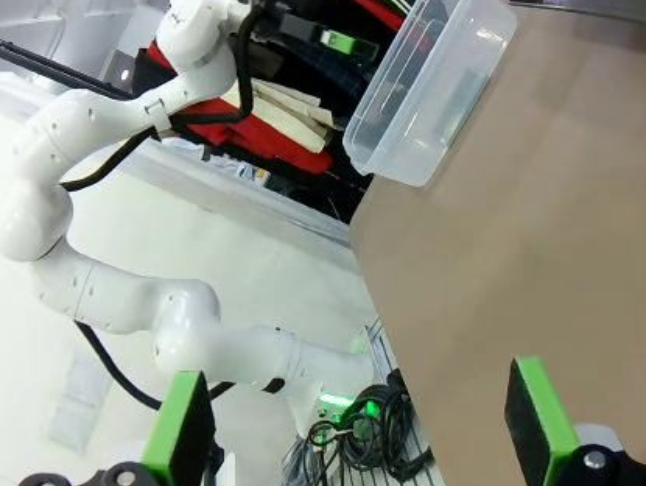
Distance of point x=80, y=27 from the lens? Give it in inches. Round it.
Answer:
The camera is 170 inches from point x=80, y=27.
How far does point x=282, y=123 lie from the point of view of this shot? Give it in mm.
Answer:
That's 2000 millimetres.
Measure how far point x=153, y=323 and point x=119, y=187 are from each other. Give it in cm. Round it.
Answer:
Around 112 centimetres, point to point.
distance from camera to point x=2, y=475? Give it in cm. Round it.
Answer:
Roughly 238 centimetres.
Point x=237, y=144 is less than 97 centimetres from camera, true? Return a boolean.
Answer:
false
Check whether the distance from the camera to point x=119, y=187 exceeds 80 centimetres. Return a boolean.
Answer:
true
